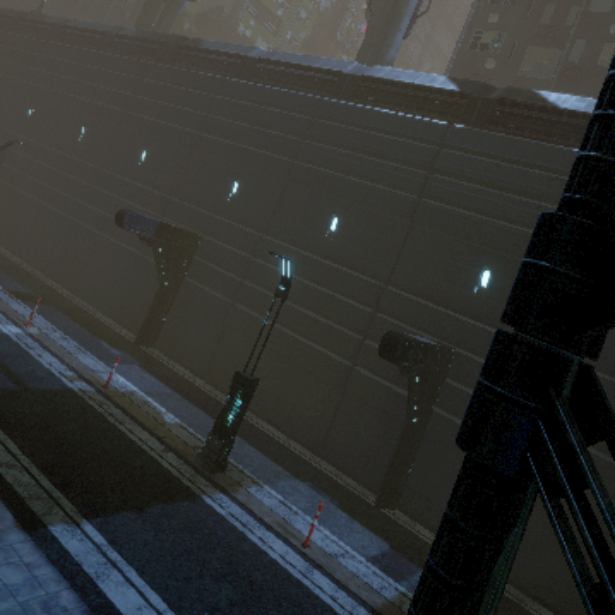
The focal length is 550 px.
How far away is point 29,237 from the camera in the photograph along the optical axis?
103 feet

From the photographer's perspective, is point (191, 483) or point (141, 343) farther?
point (141, 343)

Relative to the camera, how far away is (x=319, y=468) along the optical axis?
17965 mm

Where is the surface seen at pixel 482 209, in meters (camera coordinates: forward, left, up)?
(16.53, -5.57, 3.09)

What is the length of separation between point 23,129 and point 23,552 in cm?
3077

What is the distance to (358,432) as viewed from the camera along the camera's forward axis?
1828cm

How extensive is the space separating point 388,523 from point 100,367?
10420mm

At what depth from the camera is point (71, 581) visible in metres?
9.89

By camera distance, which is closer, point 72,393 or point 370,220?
point 72,393

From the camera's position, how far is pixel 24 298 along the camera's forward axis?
79.6 ft

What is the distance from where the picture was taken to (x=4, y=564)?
9.79m

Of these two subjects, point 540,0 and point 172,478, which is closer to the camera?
point 172,478

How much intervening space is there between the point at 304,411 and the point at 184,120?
14.8 m

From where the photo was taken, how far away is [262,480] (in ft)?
51.7

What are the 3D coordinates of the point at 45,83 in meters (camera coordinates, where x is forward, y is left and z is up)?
(33.64, 15.28, 13.48)

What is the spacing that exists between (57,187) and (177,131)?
29.1 ft

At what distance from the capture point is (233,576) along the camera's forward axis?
37.3ft

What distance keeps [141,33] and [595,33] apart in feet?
81.1

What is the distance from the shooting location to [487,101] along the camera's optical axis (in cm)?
1736

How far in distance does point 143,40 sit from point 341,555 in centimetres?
2791

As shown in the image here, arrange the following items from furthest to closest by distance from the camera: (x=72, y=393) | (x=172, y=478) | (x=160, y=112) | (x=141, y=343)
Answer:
(x=160, y=112), (x=141, y=343), (x=72, y=393), (x=172, y=478)

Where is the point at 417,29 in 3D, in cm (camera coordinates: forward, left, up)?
(6923, -1495, 3817)

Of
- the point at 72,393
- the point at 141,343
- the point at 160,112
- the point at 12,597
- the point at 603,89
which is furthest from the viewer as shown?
the point at 160,112
